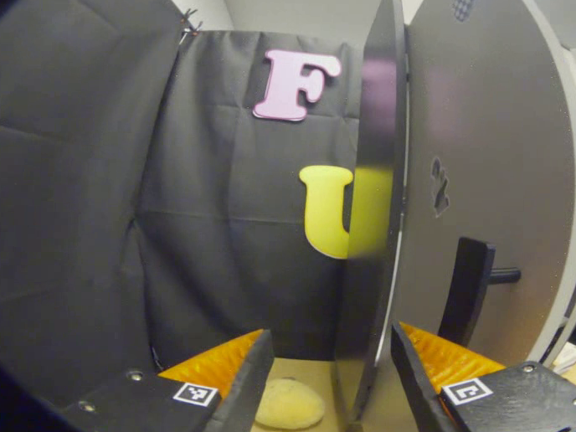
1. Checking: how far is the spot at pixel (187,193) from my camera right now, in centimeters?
around 79.7 centimeters
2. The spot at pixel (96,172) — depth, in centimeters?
around 59.0 centimeters
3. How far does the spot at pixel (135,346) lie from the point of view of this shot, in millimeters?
around 653 millimeters
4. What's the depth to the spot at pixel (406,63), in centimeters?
around 31.7 centimeters
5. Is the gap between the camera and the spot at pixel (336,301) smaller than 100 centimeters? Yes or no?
yes
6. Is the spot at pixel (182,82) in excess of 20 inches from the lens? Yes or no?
yes
